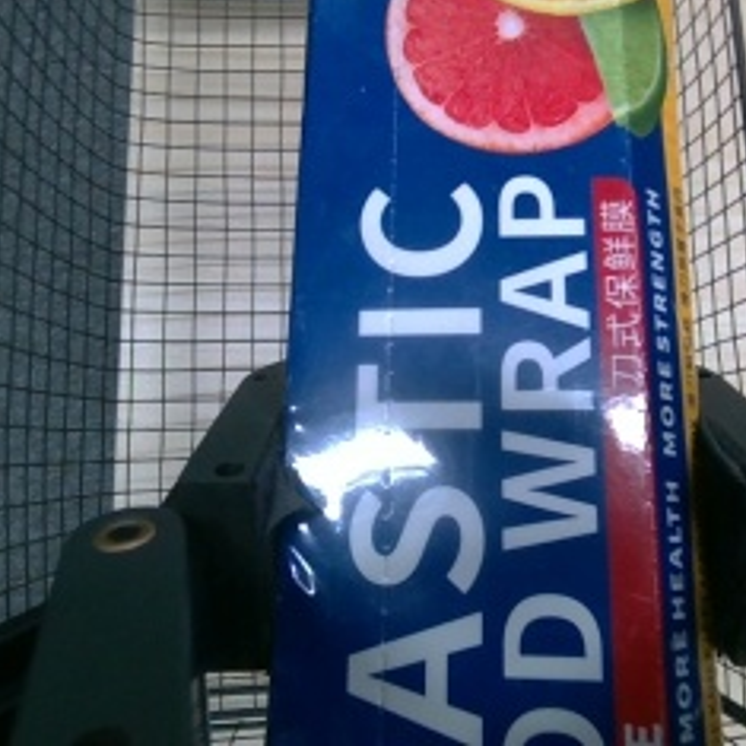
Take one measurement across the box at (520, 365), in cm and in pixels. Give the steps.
True span ≈ 4.8 cm
Endpoints: (287, 365), (693, 365)
Span in pixels = 693 − 287 = 406 px
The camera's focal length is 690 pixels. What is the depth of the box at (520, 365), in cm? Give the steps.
Depth = focal length × true span / span in pixels = 690 × 4.8 / 406 = 8.2 cm
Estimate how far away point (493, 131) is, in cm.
8.7
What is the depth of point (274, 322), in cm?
33.7
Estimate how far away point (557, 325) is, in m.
0.081
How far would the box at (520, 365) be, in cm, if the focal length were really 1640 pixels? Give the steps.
Depth = focal length × true span / span in pixels = 1640 × 4.8 / 406 = 19.4 cm
